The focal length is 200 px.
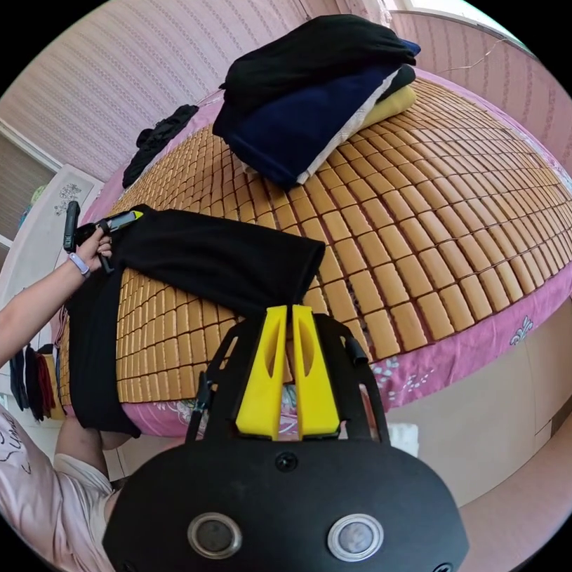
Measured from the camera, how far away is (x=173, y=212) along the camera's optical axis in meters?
0.34

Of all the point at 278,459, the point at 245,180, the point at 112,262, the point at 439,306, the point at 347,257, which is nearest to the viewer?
the point at 278,459

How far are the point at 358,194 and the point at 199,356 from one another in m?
0.27

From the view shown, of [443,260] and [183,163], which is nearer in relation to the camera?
[443,260]

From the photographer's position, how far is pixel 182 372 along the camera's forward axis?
212 millimetres

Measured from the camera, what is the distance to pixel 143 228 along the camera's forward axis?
0.38 metres

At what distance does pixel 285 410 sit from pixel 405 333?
0.14 metres

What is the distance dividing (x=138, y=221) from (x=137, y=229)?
0.118 feet

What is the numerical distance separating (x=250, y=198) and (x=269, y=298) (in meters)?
0.17

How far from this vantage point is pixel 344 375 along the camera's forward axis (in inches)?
2.80

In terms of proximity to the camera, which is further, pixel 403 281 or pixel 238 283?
pixel 238 283

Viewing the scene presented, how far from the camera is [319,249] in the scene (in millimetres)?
200

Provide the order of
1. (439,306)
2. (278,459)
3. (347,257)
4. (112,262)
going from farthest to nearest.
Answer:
1. (112,262)
2. (347,257)
3. (439,306)
4. (278,459)

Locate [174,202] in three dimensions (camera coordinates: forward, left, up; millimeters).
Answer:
(376, 244, 189)

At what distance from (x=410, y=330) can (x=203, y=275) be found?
24.2cm

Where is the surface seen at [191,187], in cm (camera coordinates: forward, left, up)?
(37.1, 20.2, 21.5)

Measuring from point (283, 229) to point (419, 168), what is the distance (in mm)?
199

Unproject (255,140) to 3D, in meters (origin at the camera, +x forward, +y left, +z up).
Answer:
(0.214, 0.038, 0.186)

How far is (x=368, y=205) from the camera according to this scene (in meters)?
0.20

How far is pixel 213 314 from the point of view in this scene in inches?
8.81

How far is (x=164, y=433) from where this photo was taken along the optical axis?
0.22 m

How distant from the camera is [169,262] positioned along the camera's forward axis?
0.912 feet

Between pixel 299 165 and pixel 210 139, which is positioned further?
pixel 210 139
